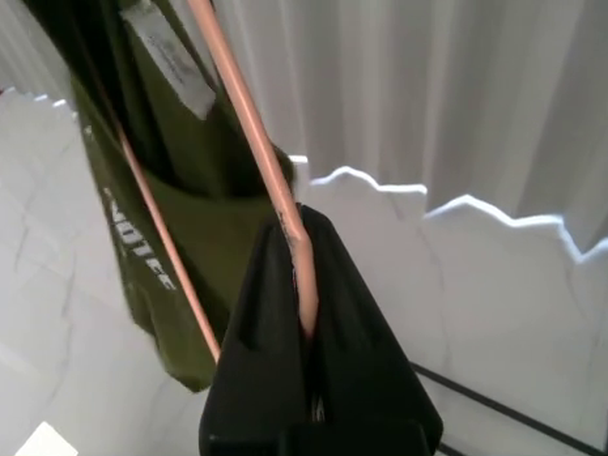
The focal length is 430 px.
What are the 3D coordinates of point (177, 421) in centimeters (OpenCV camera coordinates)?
(-32.7, 50.0, 105.2)

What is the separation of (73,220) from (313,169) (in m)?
0.981

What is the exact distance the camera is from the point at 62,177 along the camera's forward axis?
1815mm

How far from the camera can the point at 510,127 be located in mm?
1128

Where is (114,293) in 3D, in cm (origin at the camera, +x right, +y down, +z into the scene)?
(-63.5, 21.9, 135.1)

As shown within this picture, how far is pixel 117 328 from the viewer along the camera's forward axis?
1257 millimetres

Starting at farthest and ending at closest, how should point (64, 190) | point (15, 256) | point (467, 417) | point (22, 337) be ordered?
point (64, 190), point (15, 256), point (22, 337), point (467, 417)

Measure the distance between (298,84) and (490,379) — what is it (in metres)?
0.970

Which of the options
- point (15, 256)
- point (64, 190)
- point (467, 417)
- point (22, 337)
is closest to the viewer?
point (467, 417)

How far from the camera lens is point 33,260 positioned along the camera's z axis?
1475 millimetres

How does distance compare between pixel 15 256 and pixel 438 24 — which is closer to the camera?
pixel 438 24

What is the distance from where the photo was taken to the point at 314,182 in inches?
61.95

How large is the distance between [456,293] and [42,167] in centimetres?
184.8

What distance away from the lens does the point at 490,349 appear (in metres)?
1.102

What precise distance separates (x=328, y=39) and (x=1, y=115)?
2.140m

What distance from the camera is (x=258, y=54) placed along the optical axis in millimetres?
1346

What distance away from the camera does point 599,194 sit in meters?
1.121

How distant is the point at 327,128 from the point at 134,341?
0.924 meters

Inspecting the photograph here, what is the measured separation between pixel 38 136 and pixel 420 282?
2018mm

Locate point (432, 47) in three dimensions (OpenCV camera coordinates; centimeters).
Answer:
(30.9, -44.2, 107.4)

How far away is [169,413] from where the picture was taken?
3.506 feet

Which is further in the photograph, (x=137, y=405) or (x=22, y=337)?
(x=22, y=337)

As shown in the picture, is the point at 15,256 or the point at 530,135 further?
the point at 15,256
